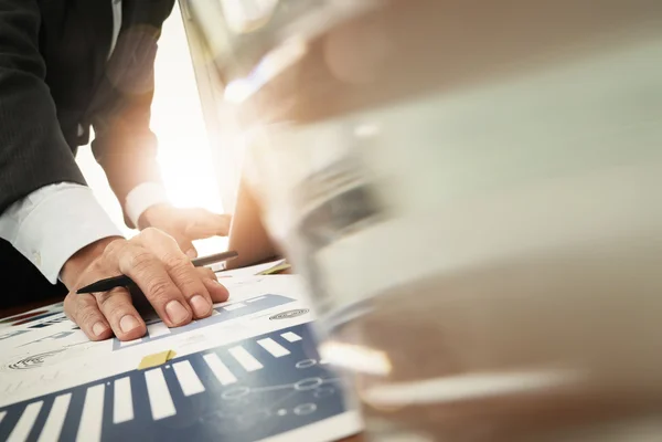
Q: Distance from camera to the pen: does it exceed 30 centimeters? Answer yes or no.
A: Yes.
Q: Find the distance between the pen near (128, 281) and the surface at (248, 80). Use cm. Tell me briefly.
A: Somewhere around 30.6 centimeters.
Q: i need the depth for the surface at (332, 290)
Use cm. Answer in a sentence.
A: It's roughly 21.8 centimeters from the lens.
